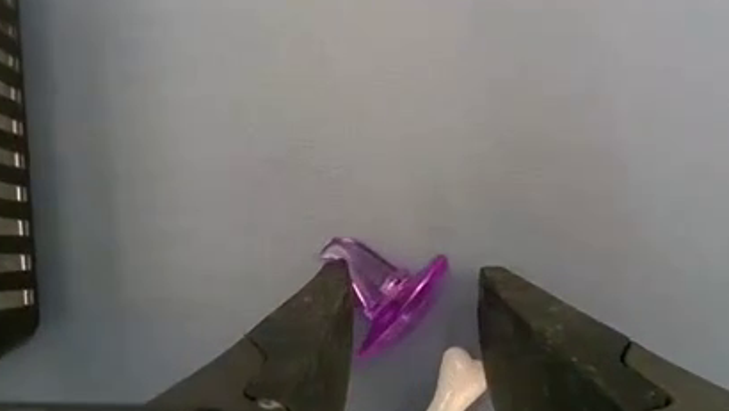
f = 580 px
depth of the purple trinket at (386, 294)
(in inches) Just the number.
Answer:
4.2
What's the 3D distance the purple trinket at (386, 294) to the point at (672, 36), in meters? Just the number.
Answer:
0.071
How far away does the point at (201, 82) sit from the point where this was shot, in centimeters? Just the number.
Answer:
11.8
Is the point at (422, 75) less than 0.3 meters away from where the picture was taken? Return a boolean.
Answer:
true
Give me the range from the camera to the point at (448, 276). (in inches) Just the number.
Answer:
4.3
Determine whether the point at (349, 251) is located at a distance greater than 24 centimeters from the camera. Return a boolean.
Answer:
false
